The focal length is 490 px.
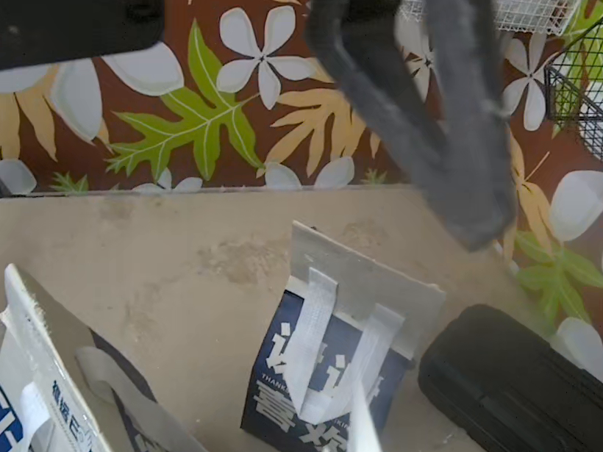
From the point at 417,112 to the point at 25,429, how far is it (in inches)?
10.52

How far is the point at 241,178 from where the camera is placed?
2.798ft

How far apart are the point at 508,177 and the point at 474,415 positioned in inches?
19.37

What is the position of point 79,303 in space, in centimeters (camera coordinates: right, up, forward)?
(-25.1, -8.5, 59.1)

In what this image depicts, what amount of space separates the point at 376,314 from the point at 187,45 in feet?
1.548

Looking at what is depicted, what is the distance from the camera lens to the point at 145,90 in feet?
2.347

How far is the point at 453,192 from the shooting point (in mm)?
94

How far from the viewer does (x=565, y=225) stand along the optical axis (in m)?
0.681

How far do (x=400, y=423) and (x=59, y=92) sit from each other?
579mm

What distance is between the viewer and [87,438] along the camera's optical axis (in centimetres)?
22.9

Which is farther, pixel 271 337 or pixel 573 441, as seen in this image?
pixel 573 441

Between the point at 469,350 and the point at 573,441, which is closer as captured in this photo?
the point at 573,441

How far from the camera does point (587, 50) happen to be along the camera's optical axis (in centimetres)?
63.1

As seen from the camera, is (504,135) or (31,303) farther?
(31,303)

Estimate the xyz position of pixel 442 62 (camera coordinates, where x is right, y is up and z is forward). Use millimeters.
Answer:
(25, 27, 88)

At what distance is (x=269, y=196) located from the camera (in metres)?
0.793

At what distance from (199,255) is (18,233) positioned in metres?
0.220

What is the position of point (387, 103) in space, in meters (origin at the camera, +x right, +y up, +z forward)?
(0.020, 0.025, 0.110)

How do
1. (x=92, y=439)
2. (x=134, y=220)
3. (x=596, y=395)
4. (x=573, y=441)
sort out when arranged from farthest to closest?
1. (x=134, y=220)
2. (x=596, y=395)
3. (x=573, y=441)
4. (x=92, y=439)

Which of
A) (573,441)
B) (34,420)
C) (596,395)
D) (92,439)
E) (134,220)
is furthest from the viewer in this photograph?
(134,220)

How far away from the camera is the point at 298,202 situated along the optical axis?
793 millimetres

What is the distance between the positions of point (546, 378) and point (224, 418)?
35.3cm

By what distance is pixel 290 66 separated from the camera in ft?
2.451
